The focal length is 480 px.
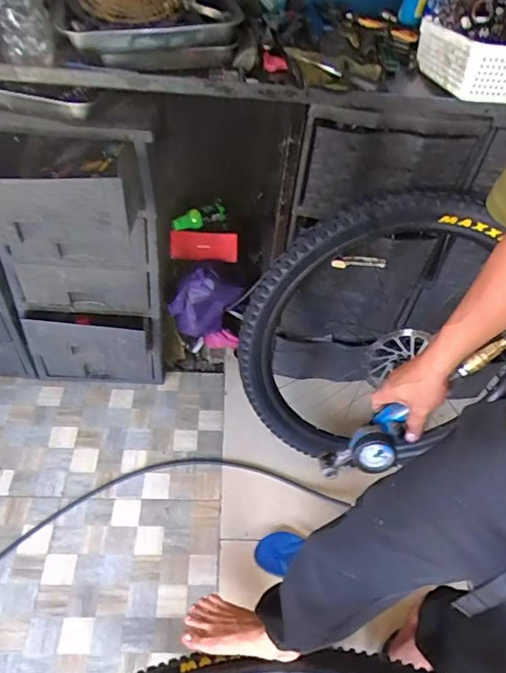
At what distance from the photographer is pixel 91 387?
1397 millimetres

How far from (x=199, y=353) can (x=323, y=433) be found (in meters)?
0.490

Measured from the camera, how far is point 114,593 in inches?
41.77

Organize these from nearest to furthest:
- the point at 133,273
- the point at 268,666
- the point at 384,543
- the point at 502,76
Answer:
1. the point at 384,543
2. the point at 502,76
3. the point at 268,666
4. the point at 133,273

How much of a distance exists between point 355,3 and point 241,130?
388 mm

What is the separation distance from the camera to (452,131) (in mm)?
869

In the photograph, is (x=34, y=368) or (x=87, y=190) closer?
(x=87, y=190)

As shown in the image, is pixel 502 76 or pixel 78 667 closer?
pixel 502 76

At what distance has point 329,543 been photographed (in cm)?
66.9

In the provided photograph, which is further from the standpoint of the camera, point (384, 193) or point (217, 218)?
point (217, 218)

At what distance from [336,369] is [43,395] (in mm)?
838

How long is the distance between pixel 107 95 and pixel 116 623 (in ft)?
3.532

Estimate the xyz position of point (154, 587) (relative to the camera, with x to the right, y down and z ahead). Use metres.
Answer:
(-0.221, 0.566, 1.070)

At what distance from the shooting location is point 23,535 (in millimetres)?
1129

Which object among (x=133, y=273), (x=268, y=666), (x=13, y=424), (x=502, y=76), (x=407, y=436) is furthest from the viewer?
(x=13, y=424)

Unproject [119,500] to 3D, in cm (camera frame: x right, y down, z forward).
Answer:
(-33.5, 41.1, 119.3)

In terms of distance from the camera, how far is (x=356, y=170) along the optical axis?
0.941 meters

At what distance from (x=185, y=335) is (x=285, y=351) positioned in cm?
30.5

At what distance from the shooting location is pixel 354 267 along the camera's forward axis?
106.2cm

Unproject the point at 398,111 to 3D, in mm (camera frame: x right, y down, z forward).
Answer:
(256, -397, 847)

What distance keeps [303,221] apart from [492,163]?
1.262ft

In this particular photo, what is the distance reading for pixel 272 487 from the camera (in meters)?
1.237

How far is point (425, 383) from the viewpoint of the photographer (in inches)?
24.64
